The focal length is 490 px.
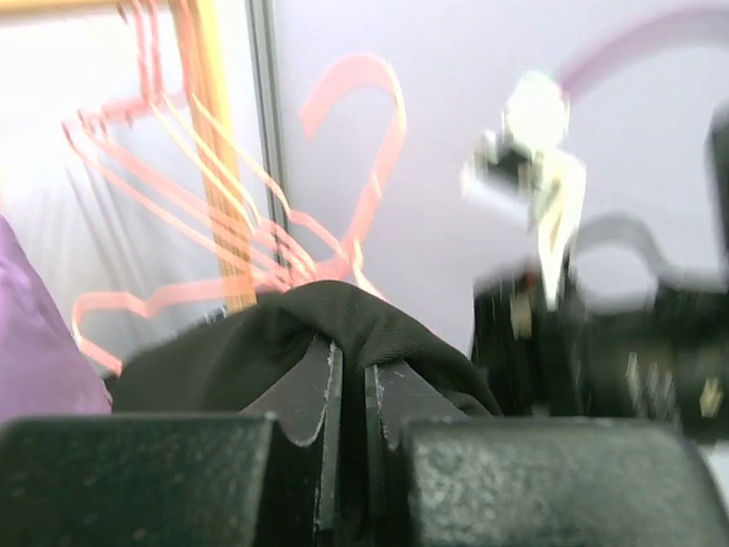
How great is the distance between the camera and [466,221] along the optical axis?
2.215ft

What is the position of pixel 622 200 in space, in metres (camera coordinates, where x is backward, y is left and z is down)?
(-0.530, -0.280, -0.080)

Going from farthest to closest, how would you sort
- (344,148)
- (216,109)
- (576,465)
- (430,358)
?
1. (344,148)
2. (216,109)
3. (430,358)
4. (576,465)

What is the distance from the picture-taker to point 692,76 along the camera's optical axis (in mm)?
444

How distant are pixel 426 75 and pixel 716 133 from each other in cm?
53.1

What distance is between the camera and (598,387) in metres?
0.180

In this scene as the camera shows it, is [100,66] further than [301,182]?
No

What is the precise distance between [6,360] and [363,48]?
550 millimetres

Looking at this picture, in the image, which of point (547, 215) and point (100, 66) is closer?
point (547, 215)

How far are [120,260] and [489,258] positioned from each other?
0.545 m

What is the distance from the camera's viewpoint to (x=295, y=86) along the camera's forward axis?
30.98 inches

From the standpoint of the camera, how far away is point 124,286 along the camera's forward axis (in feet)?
2.511

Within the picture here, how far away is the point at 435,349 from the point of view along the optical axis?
0.405ft

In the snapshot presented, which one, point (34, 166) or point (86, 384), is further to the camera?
point (34, 166)

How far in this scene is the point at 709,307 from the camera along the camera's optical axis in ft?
0.565

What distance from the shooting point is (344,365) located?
111 millimetres

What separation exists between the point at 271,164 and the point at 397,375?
831 millimetres

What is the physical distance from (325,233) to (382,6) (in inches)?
15.22

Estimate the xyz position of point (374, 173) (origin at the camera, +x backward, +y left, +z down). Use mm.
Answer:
(-750, -15, -152)

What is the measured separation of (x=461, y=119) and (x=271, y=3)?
1.209 feet

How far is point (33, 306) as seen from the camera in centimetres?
45.7

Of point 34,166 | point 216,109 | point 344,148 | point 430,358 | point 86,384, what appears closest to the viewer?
point 430,358

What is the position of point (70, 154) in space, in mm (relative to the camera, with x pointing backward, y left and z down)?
(-628, 379, -153)
